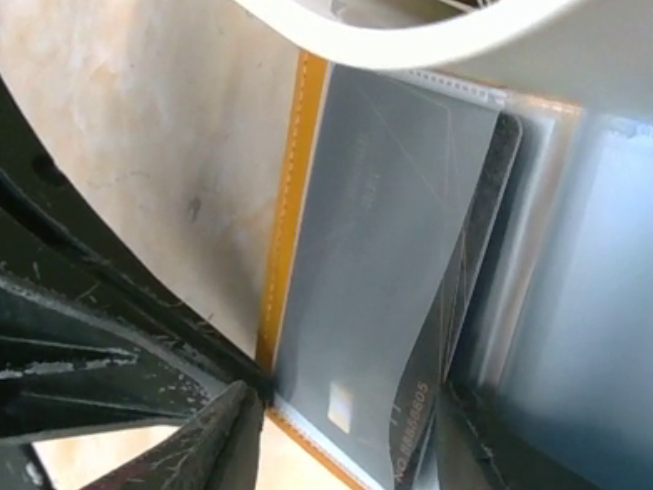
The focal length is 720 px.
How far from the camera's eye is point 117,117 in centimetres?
27.1

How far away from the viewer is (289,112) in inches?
7.67

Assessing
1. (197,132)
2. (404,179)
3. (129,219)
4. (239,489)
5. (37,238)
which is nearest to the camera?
(239,489)

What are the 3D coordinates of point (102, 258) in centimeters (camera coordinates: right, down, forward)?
(-5.4, 0.3, 17.8)

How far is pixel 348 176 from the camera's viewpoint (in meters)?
0.169

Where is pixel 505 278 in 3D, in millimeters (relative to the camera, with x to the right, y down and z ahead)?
(34, 6, 137)

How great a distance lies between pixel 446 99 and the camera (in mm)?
147

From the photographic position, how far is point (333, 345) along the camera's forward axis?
0.173 meters

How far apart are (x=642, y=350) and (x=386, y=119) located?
7.3cm

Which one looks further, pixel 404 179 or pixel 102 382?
pixel 102 382

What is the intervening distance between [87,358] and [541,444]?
4.40 inches

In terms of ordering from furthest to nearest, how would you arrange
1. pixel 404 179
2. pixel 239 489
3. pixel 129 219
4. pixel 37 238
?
pixel 129 219 → pixel 37 238 → pixel 404 179 → pixel 239 489

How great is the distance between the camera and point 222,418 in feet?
0.390

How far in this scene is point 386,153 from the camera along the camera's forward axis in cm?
16.0

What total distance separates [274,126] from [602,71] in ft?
0.463

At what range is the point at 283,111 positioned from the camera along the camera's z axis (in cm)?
19.7

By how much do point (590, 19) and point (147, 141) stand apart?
0.219 m

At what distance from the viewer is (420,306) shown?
15.1 centimetres

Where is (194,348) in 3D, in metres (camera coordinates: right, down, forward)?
(-0.033, 0.026, 0.180)

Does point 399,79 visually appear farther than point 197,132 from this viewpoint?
No

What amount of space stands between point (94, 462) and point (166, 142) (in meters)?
0.137

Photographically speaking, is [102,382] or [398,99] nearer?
[398,99]

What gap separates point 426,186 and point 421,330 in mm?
30
